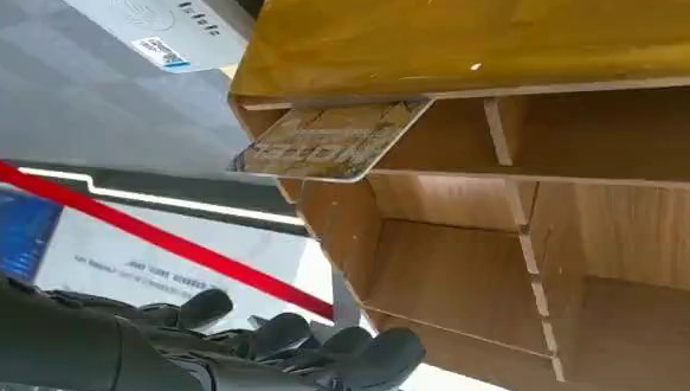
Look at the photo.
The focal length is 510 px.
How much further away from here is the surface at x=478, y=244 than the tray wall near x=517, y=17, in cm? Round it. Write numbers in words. twelve centimetres
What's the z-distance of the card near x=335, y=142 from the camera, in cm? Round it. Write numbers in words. fifteen centimetres
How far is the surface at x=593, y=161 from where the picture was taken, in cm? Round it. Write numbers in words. fifteen centimetres
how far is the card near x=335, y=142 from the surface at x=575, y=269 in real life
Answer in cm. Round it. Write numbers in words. fourteen centimetres
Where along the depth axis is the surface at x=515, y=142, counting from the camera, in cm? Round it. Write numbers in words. sixteen centimetres
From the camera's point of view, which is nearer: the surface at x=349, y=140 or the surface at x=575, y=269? the surface at x=349, y=140
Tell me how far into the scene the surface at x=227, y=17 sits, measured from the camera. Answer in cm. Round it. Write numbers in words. twenty-two centimetres
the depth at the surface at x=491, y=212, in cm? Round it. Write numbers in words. twenty-five centimetres
